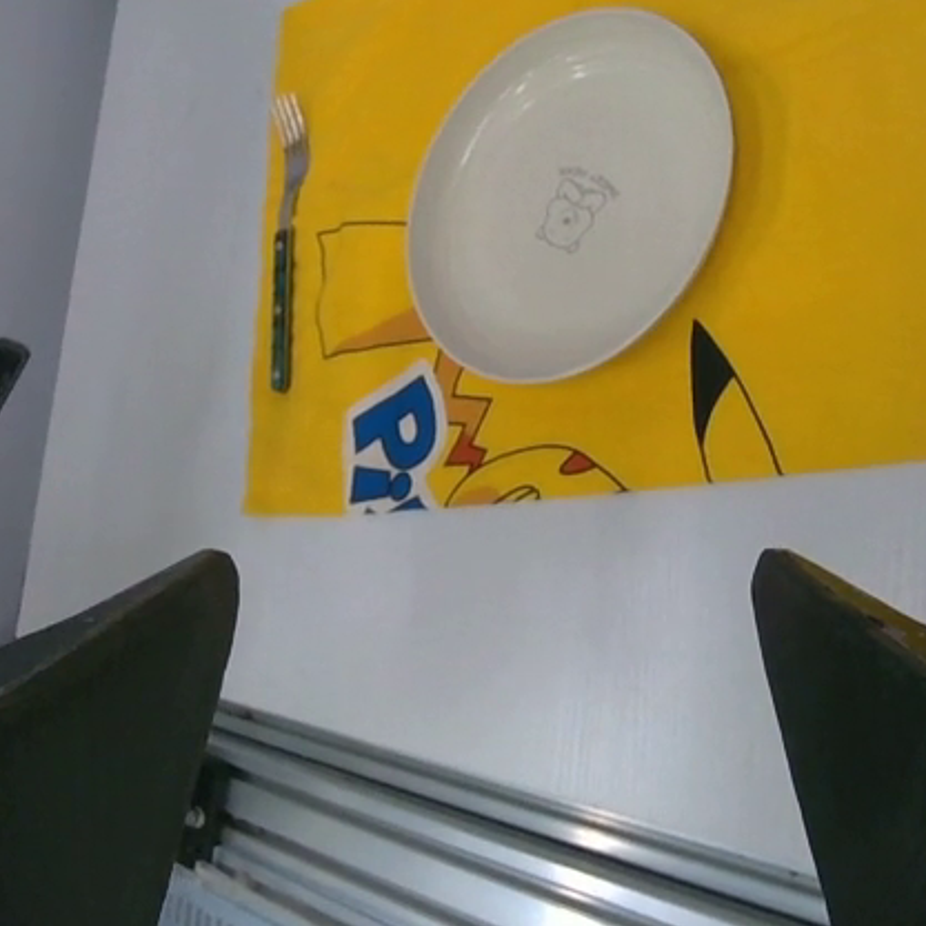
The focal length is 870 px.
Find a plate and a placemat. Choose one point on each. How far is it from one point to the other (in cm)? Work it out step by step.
Plate: at (576, 172), depth ≈ 46.4 cm
Placemat: at (809, 349), depth ≈ 37.7 cm
Gap in the image plane ≈ 14.1 cm
Depth gap = 46.4 - 37.7 = 8.7 cm
Straight-line distance = √(gap in the image plane² + depth gap²) = √(14.1² + 8.7²) = 16.6 cm
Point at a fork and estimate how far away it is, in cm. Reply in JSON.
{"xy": [285, 114], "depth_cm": 63.7}
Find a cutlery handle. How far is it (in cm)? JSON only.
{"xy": [280, 360], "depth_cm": 59.3}
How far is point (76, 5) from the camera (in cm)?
87.8
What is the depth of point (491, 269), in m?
0.49
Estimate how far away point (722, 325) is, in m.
0.40
